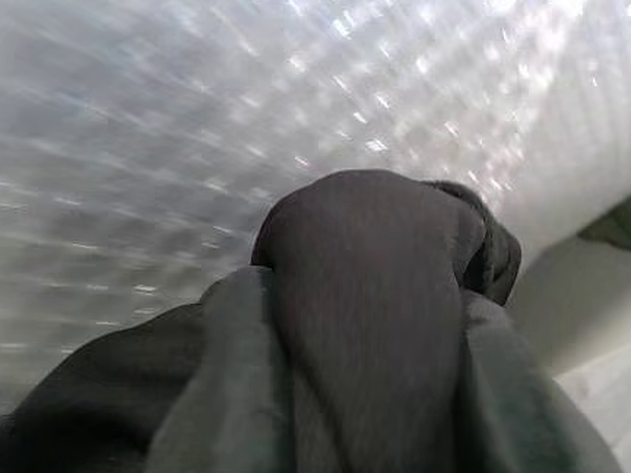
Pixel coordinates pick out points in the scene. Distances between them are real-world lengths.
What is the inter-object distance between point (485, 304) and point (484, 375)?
16 mm

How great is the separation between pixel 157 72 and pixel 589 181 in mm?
221

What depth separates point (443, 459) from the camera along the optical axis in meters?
0.065

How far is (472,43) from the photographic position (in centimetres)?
13.5

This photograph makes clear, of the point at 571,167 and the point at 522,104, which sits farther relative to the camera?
the point at 571,167

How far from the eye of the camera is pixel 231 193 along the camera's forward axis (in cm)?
12.5

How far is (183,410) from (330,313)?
0.021m

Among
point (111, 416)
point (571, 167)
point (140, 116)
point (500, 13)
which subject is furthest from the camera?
point (571, 167)

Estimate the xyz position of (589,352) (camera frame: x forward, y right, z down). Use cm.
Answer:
(56.9, 26.3, 11.1)

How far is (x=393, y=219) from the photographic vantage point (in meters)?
0.083

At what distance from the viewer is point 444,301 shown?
0.244 feet

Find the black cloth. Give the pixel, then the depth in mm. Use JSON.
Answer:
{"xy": [368, 292], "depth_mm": 73}

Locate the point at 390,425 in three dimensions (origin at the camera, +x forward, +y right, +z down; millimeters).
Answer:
(64, 8, 21)

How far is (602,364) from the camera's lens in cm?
48.7

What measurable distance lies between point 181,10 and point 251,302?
0.054 meters

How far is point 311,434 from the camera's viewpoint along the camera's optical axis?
0.213ft

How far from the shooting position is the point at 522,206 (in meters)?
0.255

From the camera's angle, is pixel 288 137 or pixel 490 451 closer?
pixel 490 451
